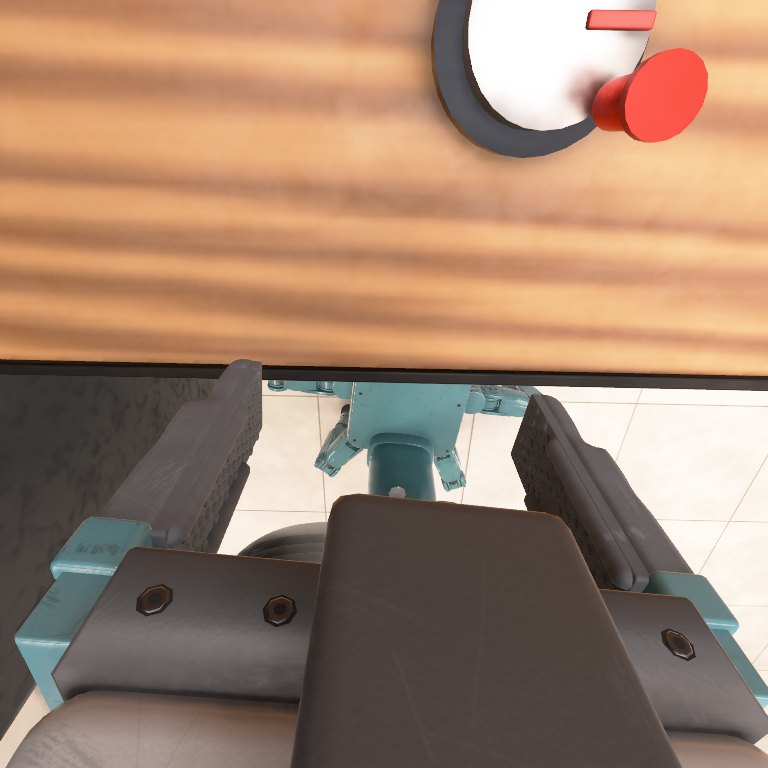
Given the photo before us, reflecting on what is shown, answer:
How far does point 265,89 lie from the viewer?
0.744ft

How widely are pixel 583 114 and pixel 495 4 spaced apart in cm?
5.8

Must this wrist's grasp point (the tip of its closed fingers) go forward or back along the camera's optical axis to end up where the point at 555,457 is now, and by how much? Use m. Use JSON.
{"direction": "back", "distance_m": 0.033}

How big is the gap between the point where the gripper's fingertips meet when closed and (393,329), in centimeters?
14.3

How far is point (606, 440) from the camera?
4.665 feet

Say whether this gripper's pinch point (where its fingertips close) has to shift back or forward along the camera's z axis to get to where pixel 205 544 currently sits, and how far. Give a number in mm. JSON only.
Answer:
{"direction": "back", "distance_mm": 51}

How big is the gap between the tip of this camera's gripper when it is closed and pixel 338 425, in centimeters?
113.5

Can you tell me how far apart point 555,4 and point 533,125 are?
0.135ft

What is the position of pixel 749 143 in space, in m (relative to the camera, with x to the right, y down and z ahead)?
(0.201, -0.132, 0.236)

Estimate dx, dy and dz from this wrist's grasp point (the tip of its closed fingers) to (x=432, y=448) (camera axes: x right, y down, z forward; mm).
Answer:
(119, 154, 931)

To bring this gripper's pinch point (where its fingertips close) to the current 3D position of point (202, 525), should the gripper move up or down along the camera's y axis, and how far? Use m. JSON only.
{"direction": "down", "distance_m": 0.024}

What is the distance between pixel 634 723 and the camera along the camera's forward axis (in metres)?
0.036

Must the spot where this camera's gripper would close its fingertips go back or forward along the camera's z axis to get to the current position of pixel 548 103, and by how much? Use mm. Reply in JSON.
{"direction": "forward", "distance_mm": 31}

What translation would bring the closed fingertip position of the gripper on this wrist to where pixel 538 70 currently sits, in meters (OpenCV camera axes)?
(0.061, -0.141, 0.023)

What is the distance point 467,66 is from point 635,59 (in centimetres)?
7.0

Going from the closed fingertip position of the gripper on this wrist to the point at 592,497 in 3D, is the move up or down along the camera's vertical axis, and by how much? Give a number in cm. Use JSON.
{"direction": "down", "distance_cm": 1.9}

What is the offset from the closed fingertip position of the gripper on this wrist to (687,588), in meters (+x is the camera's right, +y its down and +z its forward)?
(0.057, 0.031, -0.072)

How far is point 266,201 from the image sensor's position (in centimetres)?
25.4

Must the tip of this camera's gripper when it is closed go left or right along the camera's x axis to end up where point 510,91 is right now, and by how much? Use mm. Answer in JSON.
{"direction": "right", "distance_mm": 51}

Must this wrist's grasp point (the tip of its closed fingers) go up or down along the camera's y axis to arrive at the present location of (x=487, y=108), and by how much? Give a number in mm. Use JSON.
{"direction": "up", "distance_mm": 139}
